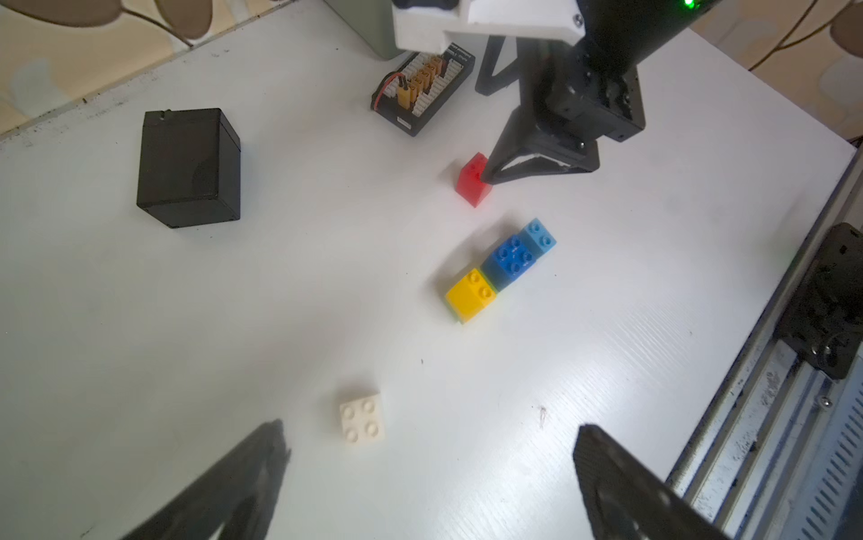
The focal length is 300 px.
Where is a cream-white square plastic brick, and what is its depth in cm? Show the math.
Location: (361, 411)
Edge pixels: (341, 422), (381, 416)
Apparent size = sqrt((381 - 341)**2 + (422 - 416)**2) = 40 px
True size ~ 3.1 cm
Depth = focal length * true size / apparent size = 300 * 3.1 / 40 = 23.2 cm
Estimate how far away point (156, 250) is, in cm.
30.1
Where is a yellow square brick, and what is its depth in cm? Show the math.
Location: (472, 295)
Edge pixels: (452, 308), (487, 281)
Apparent size = sqrt((487 - 452)**2 + (308 - 281)**2) = 44 px
True size ~ 4.0 cm
Depth = focal length * true size / apparent size = 300 * 4.0 / 44 = 27.3 cm
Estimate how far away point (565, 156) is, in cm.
20.5
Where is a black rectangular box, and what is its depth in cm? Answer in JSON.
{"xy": [190, 141], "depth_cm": 29.0}
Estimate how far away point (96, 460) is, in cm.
24.4
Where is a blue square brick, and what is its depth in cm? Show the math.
Location: (510, 259)
Edge pixels: (495, 249), (518, 276)
Apparent size = sqrt((518 - 495)**2 + (276 - 249)**2) = 35 px
True size ~ 3.1 cm
Depth = focal length * true size / apparent size = 300 * 3.1 / 35 = 26.6 cm
